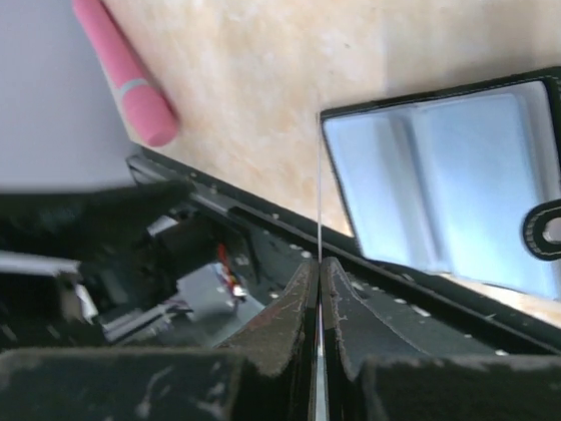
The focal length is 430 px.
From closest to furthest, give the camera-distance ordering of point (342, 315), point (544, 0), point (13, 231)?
point (342, 315), point (544, 0), point (13, 231)

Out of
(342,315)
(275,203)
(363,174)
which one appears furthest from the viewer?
(275,203)

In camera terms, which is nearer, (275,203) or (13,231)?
(13,231)

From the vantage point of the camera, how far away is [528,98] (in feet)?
0.513

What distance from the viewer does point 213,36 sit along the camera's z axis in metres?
0.351

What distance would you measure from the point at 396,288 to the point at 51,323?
0.205 m

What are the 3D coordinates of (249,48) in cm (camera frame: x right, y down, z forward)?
(-2.1, -11.7, 31.6)

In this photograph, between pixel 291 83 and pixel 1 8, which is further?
pixel 1 8

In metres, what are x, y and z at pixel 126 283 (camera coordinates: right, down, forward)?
(-0.154, 0.073, 0.461)

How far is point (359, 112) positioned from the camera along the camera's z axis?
0.239m

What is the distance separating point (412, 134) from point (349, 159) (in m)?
0.055

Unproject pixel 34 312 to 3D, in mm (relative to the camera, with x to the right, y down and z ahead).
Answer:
(-108, 45, 206)

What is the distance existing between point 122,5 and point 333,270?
471 mm

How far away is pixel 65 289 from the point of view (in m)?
0.232

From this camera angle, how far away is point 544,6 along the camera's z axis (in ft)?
0.470

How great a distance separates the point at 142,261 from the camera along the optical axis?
1.549ft

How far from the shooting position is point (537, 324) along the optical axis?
20.9 centimetres

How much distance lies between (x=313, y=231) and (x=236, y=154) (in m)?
0.107

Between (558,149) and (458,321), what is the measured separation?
14.0cm

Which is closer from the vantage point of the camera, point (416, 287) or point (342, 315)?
point (342, 315)

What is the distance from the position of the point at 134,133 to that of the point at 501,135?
598 mm

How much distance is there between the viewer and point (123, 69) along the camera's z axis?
49.7cm

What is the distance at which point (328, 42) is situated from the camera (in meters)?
0.246
